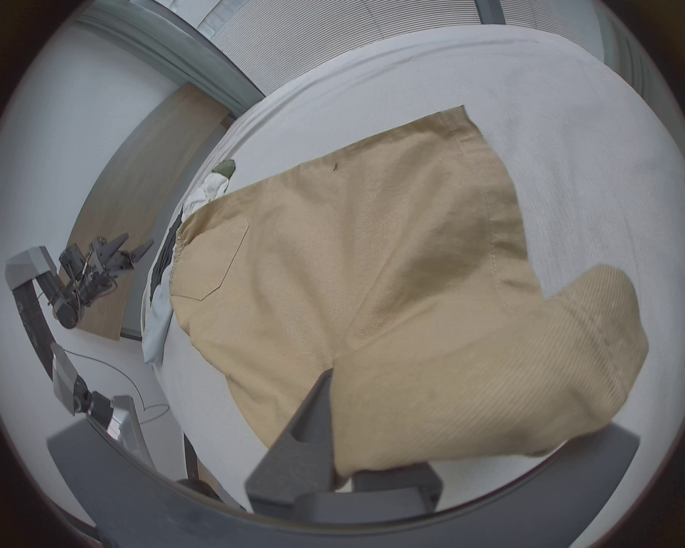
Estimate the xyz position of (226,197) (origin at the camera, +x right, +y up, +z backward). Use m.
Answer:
(-0.173, 0.116, -0.240)

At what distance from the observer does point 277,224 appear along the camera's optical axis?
17.0 cm

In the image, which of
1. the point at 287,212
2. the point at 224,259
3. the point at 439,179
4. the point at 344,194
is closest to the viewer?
the point at 439,179

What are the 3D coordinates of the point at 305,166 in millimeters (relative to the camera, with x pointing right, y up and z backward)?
(-40, 119, -186)

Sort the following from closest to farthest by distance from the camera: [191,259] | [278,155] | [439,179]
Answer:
1. [439,179]
2. [191,259]
3. [278,155]

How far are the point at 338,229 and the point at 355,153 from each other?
0.088 m

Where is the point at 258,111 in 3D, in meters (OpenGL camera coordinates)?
(-0.376, 0.740, -0.628)

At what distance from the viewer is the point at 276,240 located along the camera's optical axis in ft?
0.528

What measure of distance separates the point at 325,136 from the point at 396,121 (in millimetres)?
107

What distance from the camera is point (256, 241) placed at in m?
0.179

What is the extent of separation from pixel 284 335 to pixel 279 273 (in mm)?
49

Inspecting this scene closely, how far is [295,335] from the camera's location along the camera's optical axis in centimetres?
12.1

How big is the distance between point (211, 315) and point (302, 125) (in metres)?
0.350

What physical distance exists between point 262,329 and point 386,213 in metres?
0.127

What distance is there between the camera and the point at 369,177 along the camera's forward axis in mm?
139

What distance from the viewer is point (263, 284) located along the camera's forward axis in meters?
0.151

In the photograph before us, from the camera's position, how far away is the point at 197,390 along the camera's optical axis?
194mm

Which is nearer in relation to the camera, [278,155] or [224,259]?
[224,259]

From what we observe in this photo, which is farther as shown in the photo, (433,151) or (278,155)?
(278,155)

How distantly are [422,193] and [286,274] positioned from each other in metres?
0.114

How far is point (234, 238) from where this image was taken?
0.683 feet

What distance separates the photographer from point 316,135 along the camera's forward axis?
9.55 inches
